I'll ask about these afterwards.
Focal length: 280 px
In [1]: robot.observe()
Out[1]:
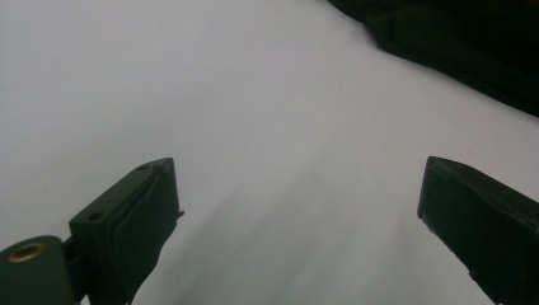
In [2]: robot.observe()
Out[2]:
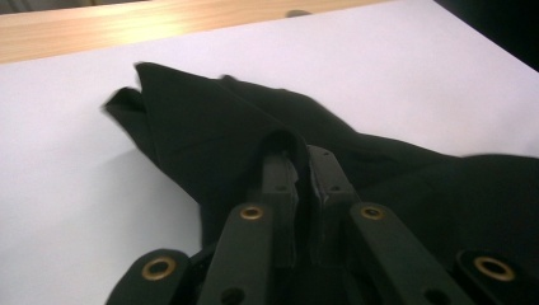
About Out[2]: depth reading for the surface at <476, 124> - 29.1 cm
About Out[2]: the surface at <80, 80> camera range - 21.1 cm
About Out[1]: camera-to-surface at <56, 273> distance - 5.2 cm
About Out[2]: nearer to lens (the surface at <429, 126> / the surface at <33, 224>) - The surface at <33, 224>
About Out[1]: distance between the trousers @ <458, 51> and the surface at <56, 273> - 27.7 cm
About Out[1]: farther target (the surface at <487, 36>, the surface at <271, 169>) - The surface at <487, 36>
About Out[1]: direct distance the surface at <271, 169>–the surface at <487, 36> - 21.9 cm
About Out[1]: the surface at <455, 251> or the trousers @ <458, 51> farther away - The trousers @ <458, 51>
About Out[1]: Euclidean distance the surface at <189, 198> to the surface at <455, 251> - 10.8 cm
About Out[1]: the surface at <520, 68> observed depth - 22.1 cm
